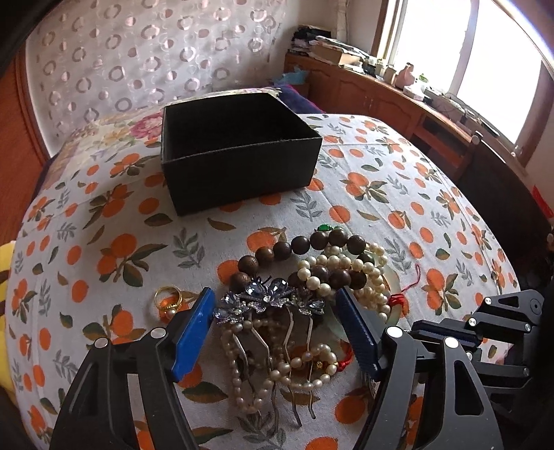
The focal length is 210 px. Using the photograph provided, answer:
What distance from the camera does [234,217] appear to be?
0.567ft

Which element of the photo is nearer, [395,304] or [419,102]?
[395,304]

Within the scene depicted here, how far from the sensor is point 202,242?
156 mm

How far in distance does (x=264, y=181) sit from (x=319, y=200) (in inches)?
2.21

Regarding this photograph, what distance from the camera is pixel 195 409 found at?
0.288ft

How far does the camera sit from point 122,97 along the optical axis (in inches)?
45.62

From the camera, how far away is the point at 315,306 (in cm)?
11.6

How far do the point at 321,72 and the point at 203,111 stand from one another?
1736mm

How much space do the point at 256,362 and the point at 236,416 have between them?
0.04 metres

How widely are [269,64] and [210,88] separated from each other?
61.8 cm

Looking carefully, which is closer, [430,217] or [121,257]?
[121,257]

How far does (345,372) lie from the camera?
0.11 metres

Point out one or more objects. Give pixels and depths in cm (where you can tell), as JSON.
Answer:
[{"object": "open black box", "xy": [239, 152], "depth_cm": 14.0}, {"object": "wooden sideboard", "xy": [381, 100], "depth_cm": 106.5}, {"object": "jewelled hair comb", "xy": [270, 301], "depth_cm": 11.7}, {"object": "gold ring", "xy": [168, 298]}, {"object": "orange-print cloth", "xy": [114, 249], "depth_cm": 14.0}]

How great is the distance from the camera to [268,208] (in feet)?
0.60

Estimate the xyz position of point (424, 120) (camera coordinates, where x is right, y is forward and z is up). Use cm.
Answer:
(85.1, 87.6, 66.7)

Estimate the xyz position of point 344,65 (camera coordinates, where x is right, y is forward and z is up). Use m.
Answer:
(0.521, 1.186, 1.305)

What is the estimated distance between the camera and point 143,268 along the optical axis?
0.14m

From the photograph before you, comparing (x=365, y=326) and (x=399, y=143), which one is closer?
(x=365, y=326)
